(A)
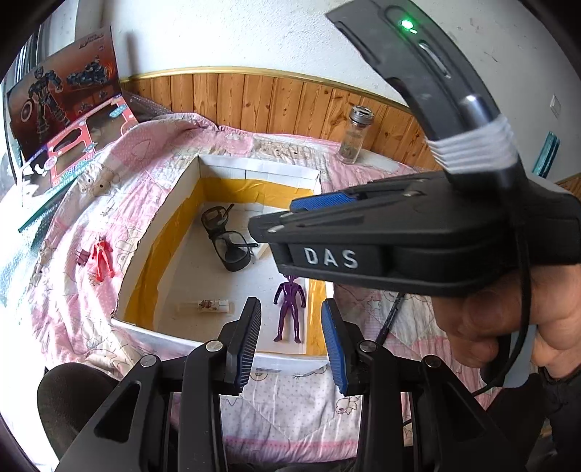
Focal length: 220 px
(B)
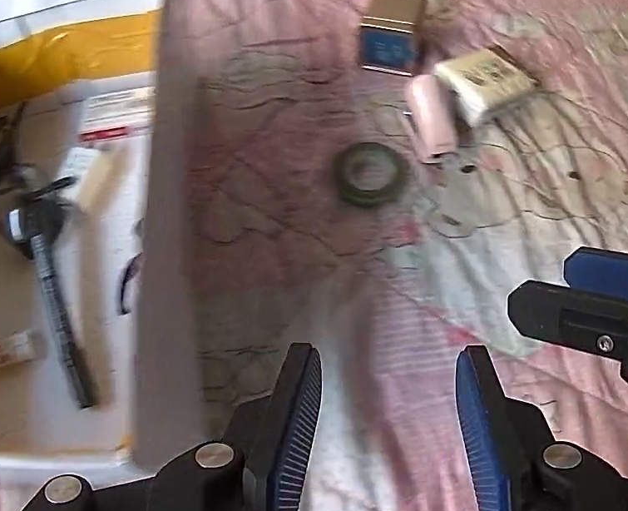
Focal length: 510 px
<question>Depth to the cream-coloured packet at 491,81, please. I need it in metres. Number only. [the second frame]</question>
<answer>0.345</answer>
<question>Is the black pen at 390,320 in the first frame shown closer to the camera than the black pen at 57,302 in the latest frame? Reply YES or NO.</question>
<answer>NO.</answer>
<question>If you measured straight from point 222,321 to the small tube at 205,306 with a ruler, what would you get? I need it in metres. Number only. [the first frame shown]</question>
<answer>0.033</answer>
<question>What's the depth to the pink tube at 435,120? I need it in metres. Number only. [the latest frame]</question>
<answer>0.329</answer>
